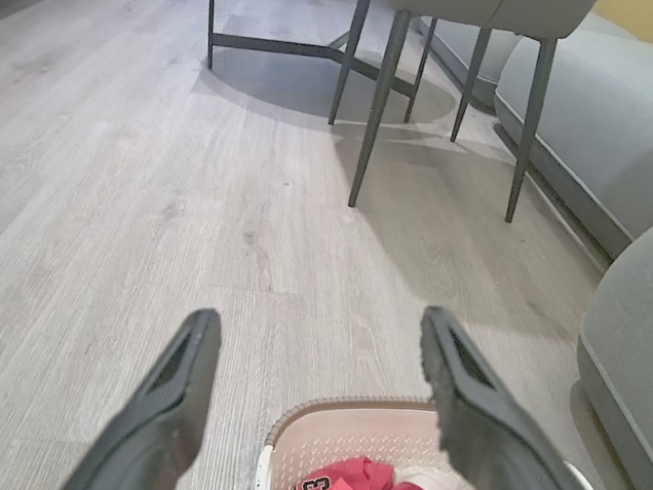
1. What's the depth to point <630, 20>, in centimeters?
196.9 centimeters
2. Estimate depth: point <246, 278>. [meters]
0.876 meters
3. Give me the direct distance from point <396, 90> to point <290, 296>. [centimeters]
108.3 centimeters
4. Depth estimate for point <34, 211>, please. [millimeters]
938 millimeters
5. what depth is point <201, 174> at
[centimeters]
114.7 centimeters
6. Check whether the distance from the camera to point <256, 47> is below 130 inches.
Yes
